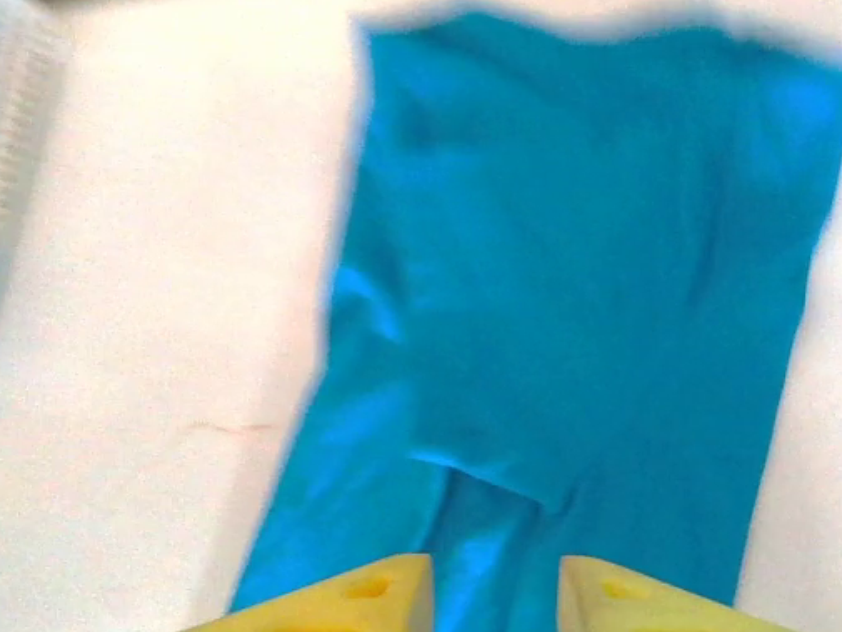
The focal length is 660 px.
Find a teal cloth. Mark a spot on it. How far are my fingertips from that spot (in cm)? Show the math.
Where the fingertips would meet: pixel (498, 586), depth ≈ 9.4 cm
Teal cloth: pixel (586, 219), depth ≈ 31.5 cm
Forward = object depth - fingertip depth = 31.5 - 9.4 = 22.1 cm
Right of the fingertips ≈ 4.5 cm
Down from the fingertips ≈ -9.7 cm
Total distance = sqrt(forward^2 + right^2 + down^2) = sqrt(22.1^2 + 4.5^2 + (-9.7)^2) = 24.6 cm
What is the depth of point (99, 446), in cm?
43.3
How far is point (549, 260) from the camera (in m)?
0.317
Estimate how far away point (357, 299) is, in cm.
35.8
